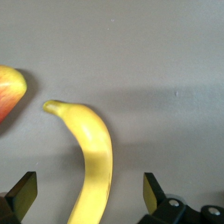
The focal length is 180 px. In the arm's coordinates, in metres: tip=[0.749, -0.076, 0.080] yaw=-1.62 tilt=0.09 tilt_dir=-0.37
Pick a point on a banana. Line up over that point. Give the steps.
Banana: at (92, 154)
Where the gripper would land: (91, 168)
Gap right in the picture ≈ 0.002 m
Gap up in the picture ≈ 0.015 m
Picture right, in the arm's axes = (cos(yaw), sin(yaw)) = (cos(-1.62), sin(-1.62)) = (-0.049, -0.999)
Picture up, in the arm's axes = (-sin(yaw), cos(yaw)) = (0.999, -0.049)
Move = gap right · picture right + gap up · picture up = 0.002 · (-0.049, -0.999) + 0.015 · (0.999, -0.049) = (0.015, -0.003) m
Target = tip + move = (0.749, -0.076) + (0.015, -0.003) = (0.764, -0.079) m
Distance to move = √(0.015² + (-0.003)²) = 0.015 m
Lined up before the move (within 0.02 m)? 0.015 < 0.02, so yes
